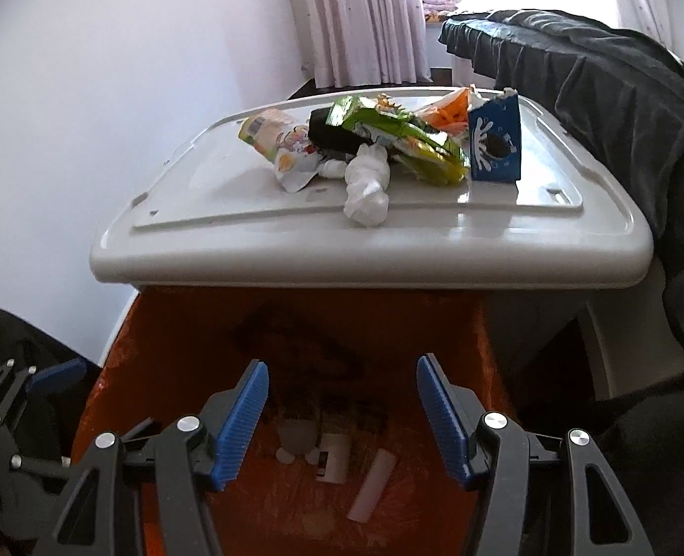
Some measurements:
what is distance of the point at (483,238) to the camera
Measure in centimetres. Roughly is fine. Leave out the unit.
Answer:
19
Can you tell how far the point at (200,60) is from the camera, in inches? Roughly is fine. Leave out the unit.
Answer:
31
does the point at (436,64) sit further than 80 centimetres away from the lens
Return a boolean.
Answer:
true
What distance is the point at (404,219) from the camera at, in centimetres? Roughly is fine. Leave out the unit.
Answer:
23
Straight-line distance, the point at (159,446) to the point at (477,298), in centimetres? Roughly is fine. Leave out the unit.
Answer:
22
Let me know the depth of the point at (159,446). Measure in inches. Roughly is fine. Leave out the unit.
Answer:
2
